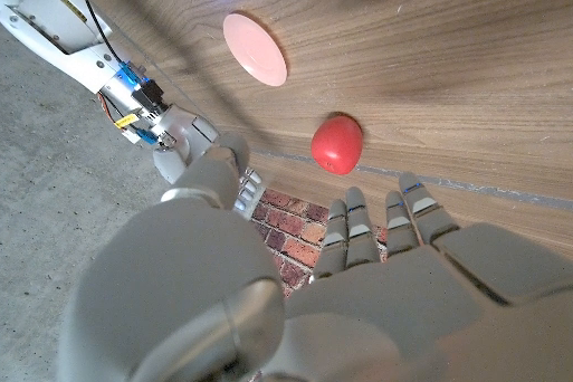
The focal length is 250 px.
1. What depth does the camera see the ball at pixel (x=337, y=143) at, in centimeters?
34.2 cm
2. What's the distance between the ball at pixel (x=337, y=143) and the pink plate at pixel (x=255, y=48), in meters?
0.162 m
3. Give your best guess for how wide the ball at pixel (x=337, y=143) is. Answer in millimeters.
71 mm
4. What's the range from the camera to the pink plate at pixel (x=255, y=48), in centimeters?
33.6 cm
